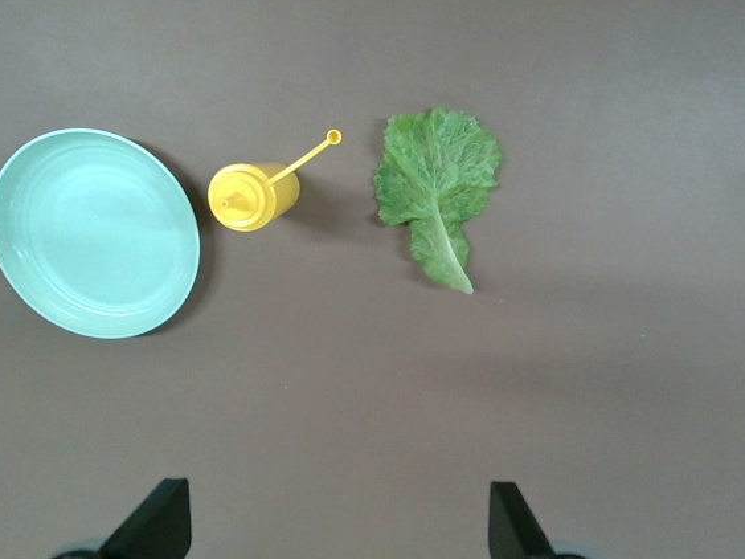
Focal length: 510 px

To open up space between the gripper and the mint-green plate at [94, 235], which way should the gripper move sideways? right
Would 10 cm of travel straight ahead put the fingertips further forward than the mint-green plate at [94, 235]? no
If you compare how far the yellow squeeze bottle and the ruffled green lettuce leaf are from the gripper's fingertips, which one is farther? ruffled green lettuce leaf
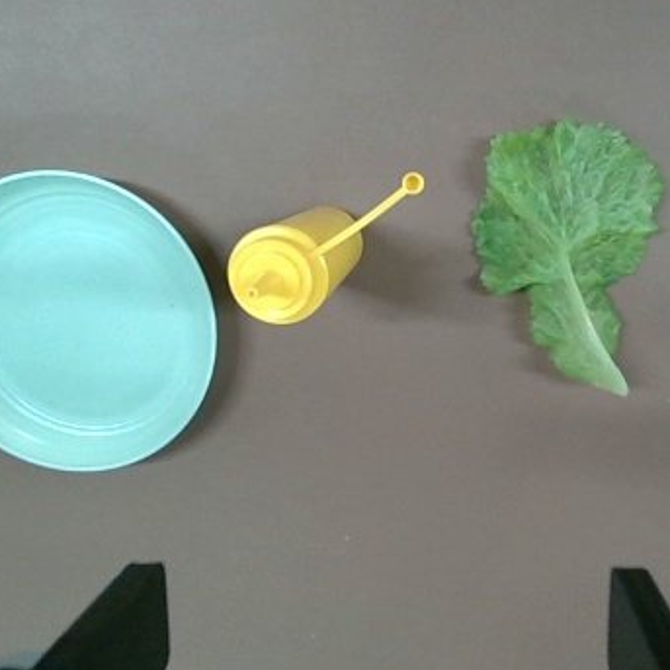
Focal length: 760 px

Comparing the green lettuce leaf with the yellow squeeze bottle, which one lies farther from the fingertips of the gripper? green lettuce leaf
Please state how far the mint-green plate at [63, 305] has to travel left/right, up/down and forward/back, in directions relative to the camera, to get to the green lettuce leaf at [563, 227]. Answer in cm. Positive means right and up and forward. [32.5, 4.8, -3.5]
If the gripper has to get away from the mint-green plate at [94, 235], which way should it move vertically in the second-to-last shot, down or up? down
